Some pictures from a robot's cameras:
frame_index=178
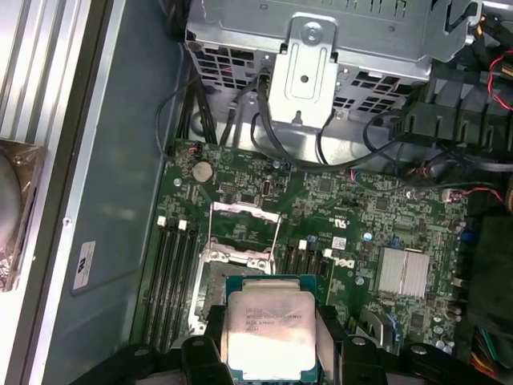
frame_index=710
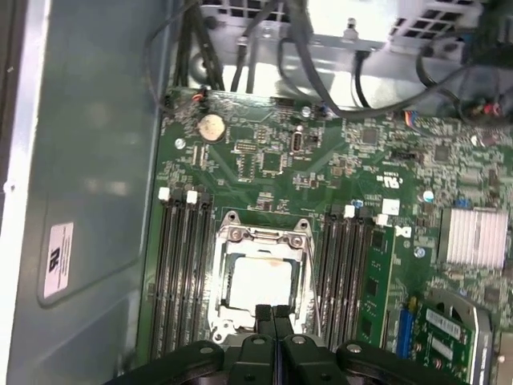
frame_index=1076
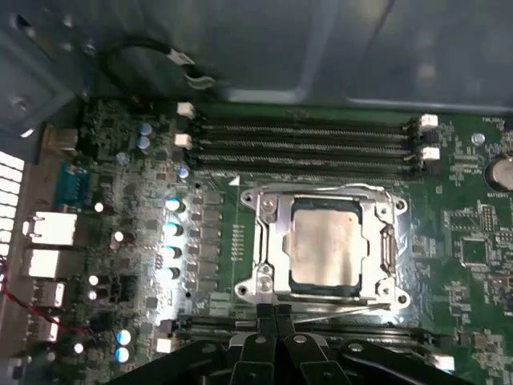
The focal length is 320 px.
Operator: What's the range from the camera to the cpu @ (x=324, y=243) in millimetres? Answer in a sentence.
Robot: The depth of the cpu @ (x=324, y=243) is 185 millimeters.
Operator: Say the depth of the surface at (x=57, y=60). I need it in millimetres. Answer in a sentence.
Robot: The surface at (x=57, y=60) appears at a camera distance of 144 millimeters.
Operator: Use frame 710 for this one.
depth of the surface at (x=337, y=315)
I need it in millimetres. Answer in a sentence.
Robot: From the lens, the surface at (x=337, y=315) is about 244 millimeters away.
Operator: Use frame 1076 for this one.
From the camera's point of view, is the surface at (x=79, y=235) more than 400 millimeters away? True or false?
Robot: False.
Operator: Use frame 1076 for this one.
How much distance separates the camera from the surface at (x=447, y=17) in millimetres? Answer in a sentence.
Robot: The camera's distance to the surface at (x=447, y=17) comes out to 131 millimeters.
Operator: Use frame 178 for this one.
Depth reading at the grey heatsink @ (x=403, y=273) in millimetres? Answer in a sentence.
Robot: The photo places the grey heatsink @ (x=403, y=273) at a depth of 301 millimeters.
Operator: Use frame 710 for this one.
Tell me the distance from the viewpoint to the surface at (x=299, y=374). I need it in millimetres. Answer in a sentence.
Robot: Looking through the camera, the surface at (x=299, y=374) is about 92 millimeters away.
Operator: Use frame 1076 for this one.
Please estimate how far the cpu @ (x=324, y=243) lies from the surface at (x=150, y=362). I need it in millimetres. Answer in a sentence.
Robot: The straight-line distance between the cpu @ (x=324, y=243) and the surface at (x=150, y=362) is 118 millimeters.
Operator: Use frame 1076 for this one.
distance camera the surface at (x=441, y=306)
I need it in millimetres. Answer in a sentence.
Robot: The camera's distance to the surface at (x=441, y=306) comes out to 186 millimeters.
